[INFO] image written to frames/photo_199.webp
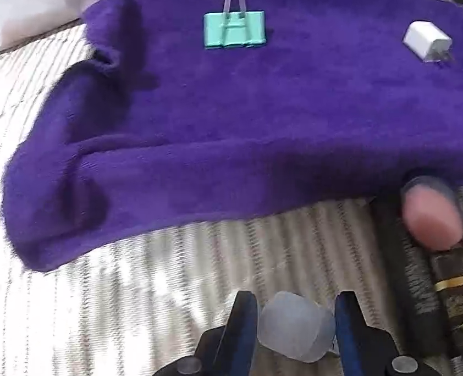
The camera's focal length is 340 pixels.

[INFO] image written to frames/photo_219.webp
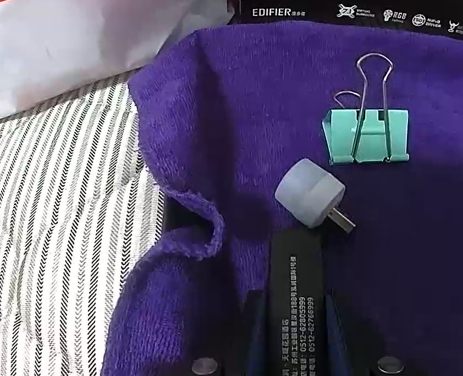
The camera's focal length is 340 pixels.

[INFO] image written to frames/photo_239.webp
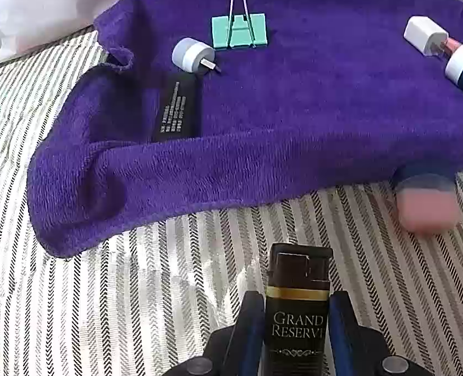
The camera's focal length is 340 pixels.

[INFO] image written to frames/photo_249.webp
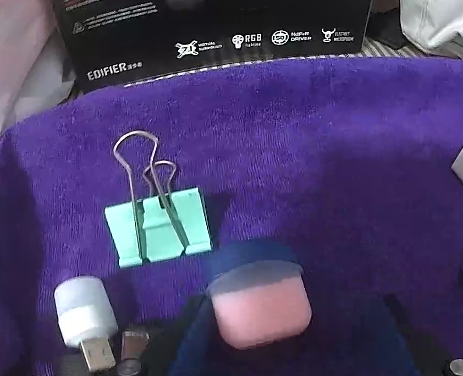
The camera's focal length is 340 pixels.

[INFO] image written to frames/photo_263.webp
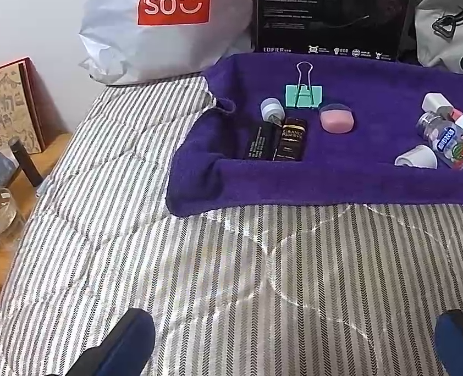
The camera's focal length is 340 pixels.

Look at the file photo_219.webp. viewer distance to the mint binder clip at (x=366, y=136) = 15cm
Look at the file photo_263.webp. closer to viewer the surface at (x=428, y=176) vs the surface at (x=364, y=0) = The surface at (x=428, y=176)
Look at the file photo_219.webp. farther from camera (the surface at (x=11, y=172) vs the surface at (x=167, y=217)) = The surface at (x=11, y=172)
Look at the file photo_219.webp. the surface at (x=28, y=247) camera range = 16cm
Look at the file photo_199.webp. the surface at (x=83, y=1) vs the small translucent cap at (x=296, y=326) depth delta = 14cm
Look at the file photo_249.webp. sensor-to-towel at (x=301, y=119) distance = 17cm
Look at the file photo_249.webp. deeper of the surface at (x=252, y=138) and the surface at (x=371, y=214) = The surface at (x=252, y=138)
